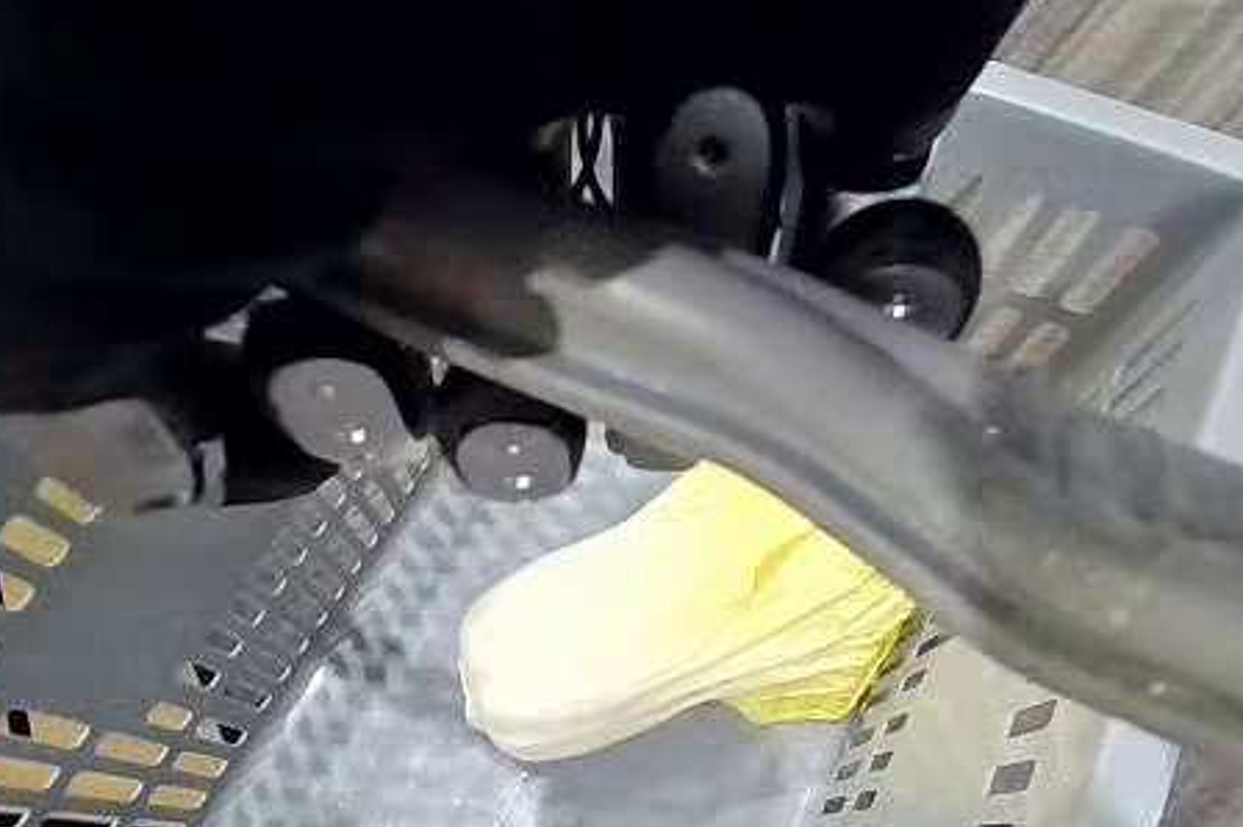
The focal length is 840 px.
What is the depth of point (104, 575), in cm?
25.1
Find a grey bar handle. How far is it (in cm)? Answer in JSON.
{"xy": [1188, 595], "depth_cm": 6.6}
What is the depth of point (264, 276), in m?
0.070
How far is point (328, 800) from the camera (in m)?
0.359
